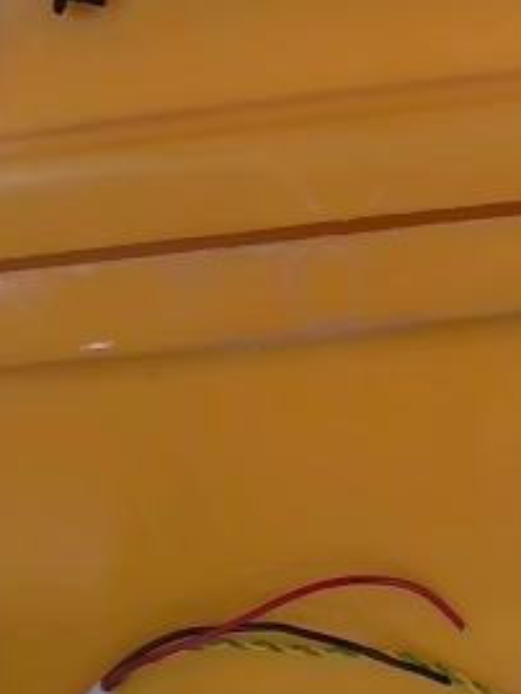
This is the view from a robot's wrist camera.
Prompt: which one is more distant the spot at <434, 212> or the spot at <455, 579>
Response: Farther: the spot at <455, 579>

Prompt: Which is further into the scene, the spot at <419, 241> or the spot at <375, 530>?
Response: It would be the spot at <375, 530>.

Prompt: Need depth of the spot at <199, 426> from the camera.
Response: 235 millimetres from the camera.

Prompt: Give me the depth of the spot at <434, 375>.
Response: It's roughly 226 millimetres from the lens.

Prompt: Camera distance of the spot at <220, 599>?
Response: Estimated at 245 millimetres.

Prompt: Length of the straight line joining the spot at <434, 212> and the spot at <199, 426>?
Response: About 98 millimetres, straight-line.

